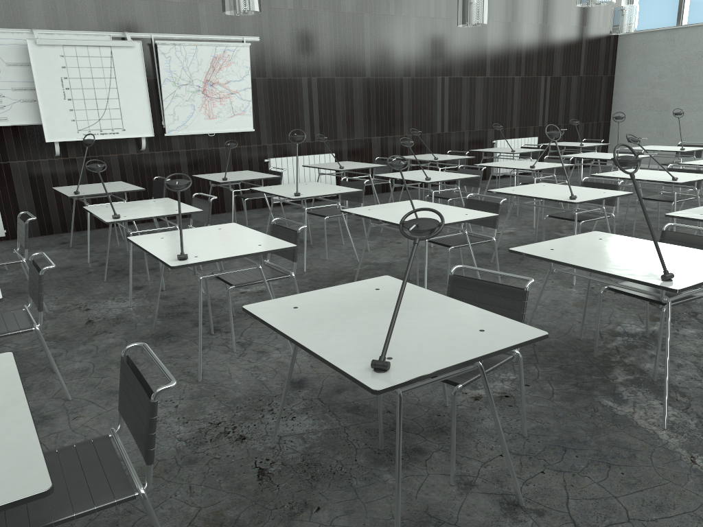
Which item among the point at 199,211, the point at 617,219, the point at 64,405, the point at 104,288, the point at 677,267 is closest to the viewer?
the point at 677,267

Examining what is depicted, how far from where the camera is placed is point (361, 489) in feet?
7.56

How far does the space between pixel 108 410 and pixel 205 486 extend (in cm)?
88

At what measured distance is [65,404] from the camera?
3.02 m

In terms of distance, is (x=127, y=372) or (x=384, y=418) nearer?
(x=127, y=372)

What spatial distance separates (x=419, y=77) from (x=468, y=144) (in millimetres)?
1535

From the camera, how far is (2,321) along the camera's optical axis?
301 cm

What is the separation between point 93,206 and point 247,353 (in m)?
2.22

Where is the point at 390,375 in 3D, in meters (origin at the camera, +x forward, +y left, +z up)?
(1.72, -0.11, -0.31)

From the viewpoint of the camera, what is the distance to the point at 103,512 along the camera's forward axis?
2.22 meters

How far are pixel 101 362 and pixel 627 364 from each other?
293cm

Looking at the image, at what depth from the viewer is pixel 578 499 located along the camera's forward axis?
221cm

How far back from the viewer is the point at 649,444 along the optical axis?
2.52 m

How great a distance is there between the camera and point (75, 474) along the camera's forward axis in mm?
1732

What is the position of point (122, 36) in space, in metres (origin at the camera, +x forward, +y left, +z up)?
(7.16, 2.69, 2.68)

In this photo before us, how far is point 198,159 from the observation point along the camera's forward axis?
7.95m

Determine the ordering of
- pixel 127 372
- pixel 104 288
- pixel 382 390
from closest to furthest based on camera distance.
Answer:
pixel 382 390 → pixel 127 372 → pixel 104 288

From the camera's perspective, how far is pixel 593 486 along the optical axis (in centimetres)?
227

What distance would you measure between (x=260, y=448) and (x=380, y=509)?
2.10 feet

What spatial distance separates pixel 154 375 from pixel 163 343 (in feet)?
1.54

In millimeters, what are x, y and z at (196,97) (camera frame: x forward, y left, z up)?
(7673, 1951, 2089)

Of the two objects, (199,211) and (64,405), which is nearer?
(64,405)

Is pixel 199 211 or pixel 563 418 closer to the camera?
pixel 563 418
